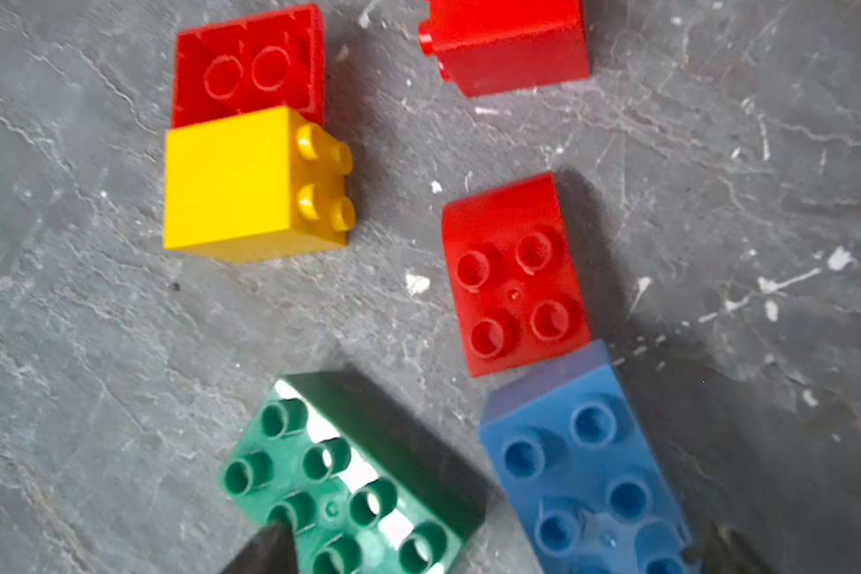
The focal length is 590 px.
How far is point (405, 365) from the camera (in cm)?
17.0
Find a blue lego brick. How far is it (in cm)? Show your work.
Position in the image: (580, 477)
Opposite edges: (538, 556), (672, 494)
Span in pixels = √((672 - 538)² + (556 - 494)²) = 148 px
Physical span ≈ 3.1 cm
Depth = focal length · physical span / span in pixels = 590 · 3.1 / 148 = 12.4 cm
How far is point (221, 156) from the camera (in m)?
0.16
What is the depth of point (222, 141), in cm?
16.1
